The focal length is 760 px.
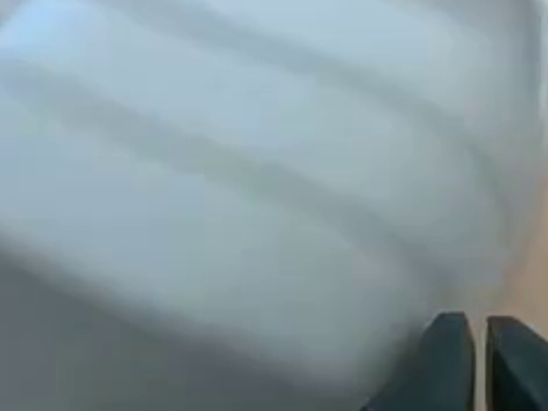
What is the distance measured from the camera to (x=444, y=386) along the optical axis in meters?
0.08

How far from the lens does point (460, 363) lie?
0.09 meters

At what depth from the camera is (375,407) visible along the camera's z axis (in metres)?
0.07

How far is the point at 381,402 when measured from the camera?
0.08 m

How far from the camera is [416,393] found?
77 mm

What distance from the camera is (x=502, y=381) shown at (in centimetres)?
8.5
